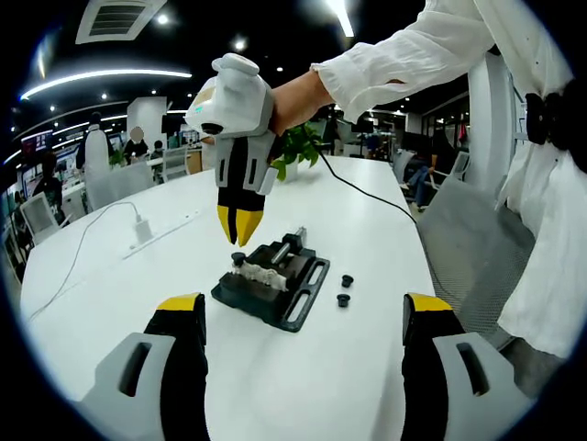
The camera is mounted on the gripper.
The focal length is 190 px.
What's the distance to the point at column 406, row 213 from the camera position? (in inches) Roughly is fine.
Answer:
22 inches
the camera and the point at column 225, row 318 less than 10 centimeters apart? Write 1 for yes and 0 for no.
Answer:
0
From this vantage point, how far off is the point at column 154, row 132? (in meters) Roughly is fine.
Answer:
4.06 meters
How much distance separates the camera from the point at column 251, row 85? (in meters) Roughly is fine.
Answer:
0.14 meters
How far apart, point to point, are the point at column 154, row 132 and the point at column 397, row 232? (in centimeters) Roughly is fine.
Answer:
621 centimeters
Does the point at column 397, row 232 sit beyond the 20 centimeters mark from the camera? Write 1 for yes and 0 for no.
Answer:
1
